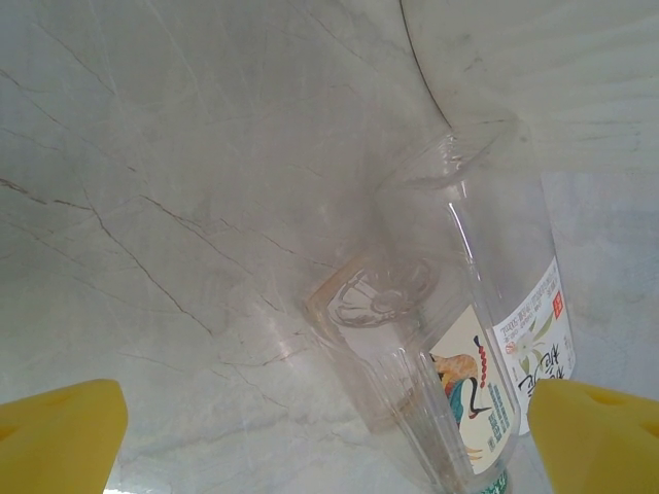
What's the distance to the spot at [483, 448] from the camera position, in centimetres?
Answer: That's 16.3 cm.
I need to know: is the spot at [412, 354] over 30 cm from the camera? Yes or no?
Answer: no
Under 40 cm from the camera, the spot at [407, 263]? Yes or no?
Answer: yes
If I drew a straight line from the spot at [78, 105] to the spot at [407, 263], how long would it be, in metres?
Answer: My estimate is 0.132 m.
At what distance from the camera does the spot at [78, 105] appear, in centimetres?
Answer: 11.8 cm or so.
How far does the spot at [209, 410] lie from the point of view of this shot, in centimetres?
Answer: Approximately 15.4 cm.
